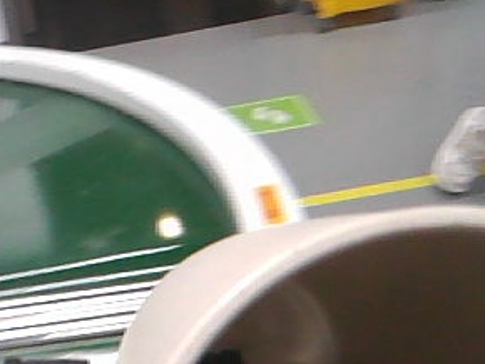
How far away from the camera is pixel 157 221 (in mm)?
935

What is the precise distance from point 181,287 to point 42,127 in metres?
1.100

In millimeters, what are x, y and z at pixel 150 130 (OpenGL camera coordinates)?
(-125, 71, -1141)

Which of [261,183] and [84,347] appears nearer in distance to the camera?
[84,347]

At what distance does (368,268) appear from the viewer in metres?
0.160

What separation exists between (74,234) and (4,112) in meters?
0.403

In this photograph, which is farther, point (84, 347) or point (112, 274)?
point (112, 274)

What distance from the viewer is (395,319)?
0.164 metres

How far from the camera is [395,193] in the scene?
2545 millimetres

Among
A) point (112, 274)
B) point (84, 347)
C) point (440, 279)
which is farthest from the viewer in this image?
point (112, 274)

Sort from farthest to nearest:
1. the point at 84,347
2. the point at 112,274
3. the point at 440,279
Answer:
the point at 112,274, the point at 84,347, the point at 440,279

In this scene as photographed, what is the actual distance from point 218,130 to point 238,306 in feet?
3.088

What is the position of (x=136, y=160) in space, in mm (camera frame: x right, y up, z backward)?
(-137, 28, -1069)

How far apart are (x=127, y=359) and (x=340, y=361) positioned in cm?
6.7

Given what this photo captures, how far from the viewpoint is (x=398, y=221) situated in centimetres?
11.1

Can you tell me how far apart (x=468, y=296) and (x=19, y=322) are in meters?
0.699

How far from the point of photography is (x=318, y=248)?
0.336ft

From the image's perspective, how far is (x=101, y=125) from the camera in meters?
1.172

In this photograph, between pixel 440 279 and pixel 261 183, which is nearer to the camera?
pixel 440 279

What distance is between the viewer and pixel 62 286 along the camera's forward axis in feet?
2.737

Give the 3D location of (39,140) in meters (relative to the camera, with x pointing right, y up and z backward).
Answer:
(-0.286, 0.059, -1.145)

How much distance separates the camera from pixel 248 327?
0.186m

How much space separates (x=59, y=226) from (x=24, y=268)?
0.085 m
